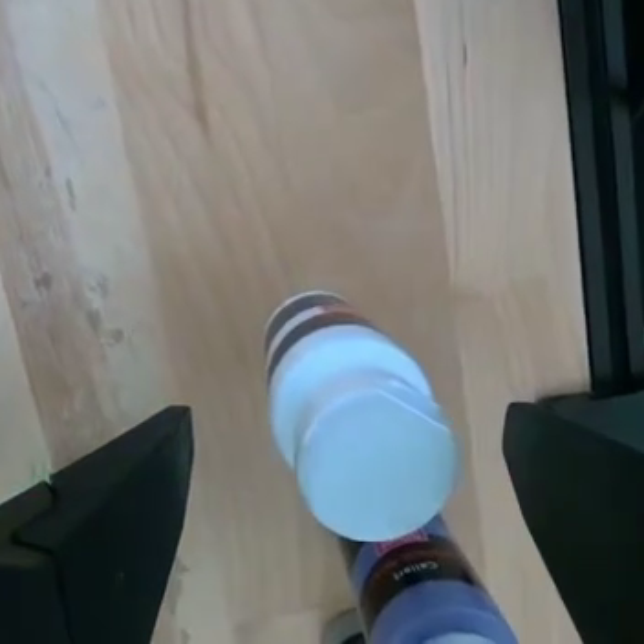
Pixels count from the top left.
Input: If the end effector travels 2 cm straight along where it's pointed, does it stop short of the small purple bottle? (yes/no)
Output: No
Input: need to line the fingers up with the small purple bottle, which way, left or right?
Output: Right
